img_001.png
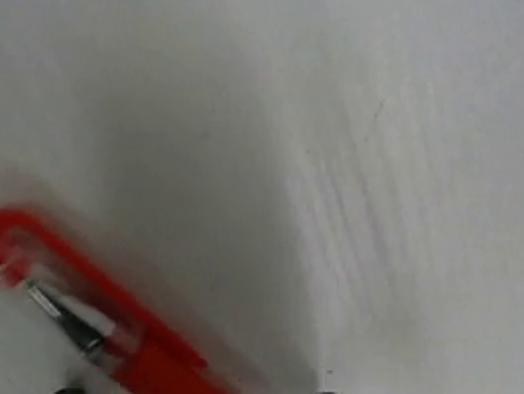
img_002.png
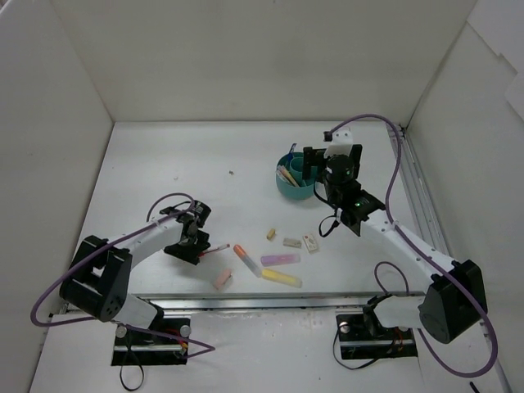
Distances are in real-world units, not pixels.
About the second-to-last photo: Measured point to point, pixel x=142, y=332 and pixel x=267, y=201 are 0.03 metres apart.
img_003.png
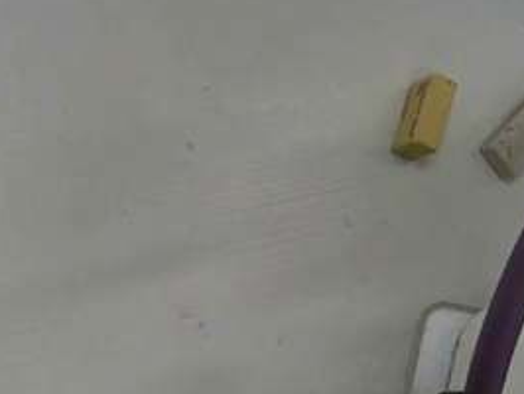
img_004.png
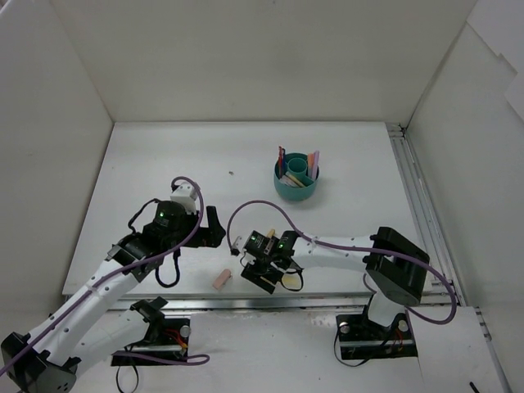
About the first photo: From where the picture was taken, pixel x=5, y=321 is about 0.13 metres away.
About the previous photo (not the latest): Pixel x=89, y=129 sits 0.31 metres from the camera.
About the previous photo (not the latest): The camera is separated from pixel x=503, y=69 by 0.38 metres.
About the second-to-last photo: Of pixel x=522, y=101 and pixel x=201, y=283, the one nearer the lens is pixel x=201, y=283.
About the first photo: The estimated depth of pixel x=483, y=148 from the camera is 0.13 metres.
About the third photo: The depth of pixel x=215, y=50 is 0.33 metres.
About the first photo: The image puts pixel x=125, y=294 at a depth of 0.13 metres.
